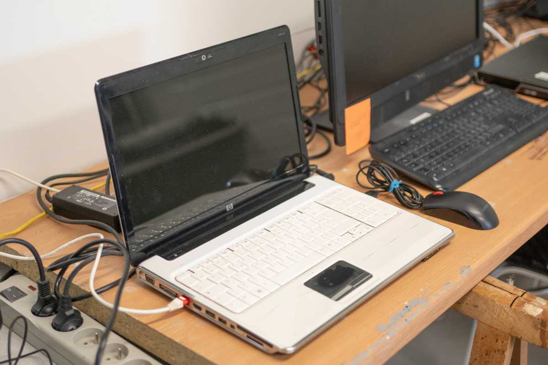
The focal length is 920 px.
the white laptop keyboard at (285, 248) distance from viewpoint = 1.2 meters
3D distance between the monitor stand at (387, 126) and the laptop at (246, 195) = 0.4 meters
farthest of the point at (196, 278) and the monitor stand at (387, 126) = the monitor stand at (387, 126)
